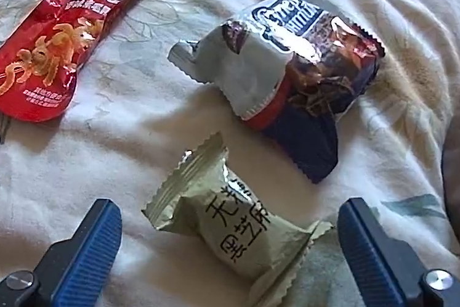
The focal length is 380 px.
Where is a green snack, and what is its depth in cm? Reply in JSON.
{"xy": [204, 201], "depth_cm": 11.3}
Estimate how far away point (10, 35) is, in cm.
19.5
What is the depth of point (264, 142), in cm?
15.2
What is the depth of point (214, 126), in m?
0.155
